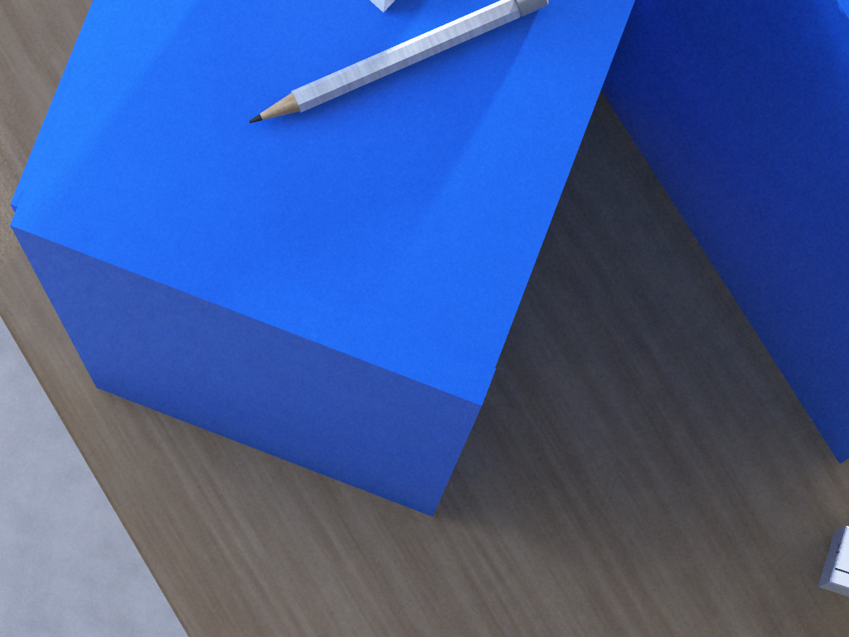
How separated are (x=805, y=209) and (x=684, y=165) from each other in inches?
9.00

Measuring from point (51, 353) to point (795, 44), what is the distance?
25.16 inches

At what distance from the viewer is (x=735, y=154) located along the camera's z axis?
1858mm

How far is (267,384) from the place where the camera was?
1702mm

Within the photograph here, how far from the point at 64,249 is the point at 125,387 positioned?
1.704 ft

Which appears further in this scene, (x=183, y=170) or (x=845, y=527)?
(x=845, y=527)

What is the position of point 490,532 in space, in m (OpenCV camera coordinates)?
(0.041, 0.133, 2.066)

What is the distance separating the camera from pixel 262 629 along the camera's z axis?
2.053 metres

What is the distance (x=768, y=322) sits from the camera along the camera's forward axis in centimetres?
203.4

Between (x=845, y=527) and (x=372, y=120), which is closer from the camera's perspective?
(x=372, y=120)

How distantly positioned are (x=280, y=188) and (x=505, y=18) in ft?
0.413

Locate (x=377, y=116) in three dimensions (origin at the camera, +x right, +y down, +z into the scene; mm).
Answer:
(-21, -90, 1488)

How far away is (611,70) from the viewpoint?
2.039m

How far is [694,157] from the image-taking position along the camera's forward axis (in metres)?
1.962

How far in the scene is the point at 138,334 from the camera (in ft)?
5.585

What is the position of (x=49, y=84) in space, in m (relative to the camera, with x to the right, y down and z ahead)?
(-0.236, -0.147, 2.096)

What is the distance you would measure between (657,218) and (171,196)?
670 millimetres

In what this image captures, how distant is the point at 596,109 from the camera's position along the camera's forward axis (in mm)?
2106

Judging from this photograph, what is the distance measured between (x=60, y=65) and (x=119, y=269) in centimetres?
63.7

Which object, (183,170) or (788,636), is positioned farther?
(788,636)

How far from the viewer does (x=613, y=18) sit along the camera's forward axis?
1.498 m
